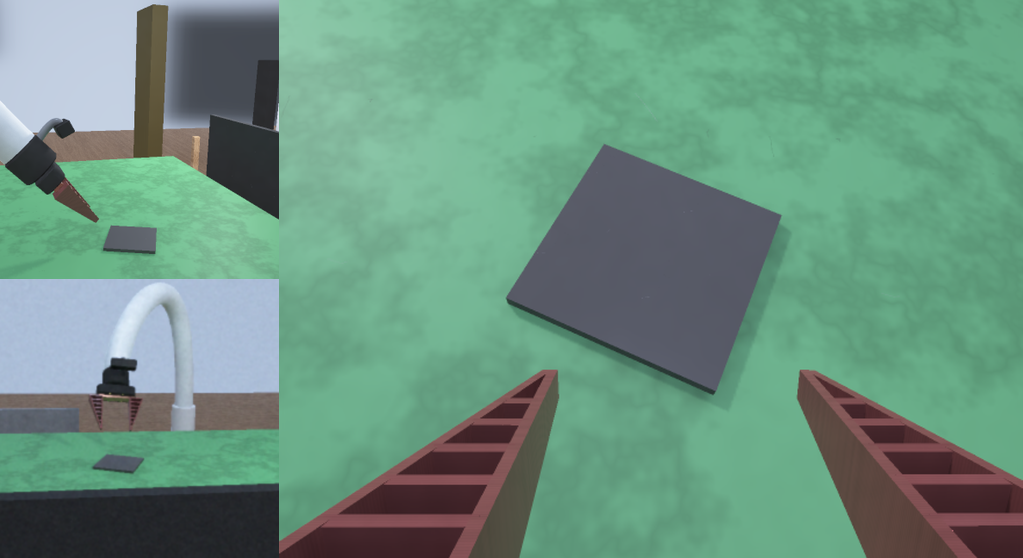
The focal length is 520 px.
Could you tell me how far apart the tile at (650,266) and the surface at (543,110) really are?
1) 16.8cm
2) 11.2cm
2
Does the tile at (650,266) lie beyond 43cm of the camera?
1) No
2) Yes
1
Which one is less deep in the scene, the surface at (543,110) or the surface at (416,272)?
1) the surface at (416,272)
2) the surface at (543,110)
1
